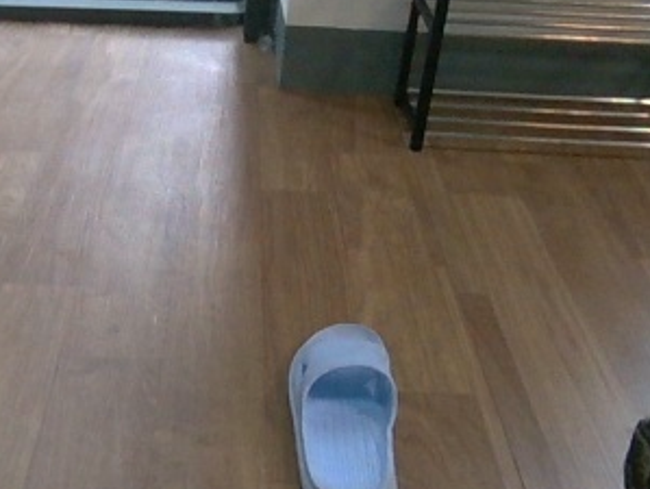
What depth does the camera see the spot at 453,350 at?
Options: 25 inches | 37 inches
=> 37 inches
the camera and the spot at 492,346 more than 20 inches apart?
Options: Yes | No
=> Yes
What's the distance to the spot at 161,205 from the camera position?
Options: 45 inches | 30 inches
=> 45 inches
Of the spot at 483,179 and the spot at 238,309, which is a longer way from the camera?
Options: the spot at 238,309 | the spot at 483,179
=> the spot at 483,179
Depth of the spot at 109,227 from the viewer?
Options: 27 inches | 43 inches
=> 43 inches
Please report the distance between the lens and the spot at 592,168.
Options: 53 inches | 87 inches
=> 53 inches
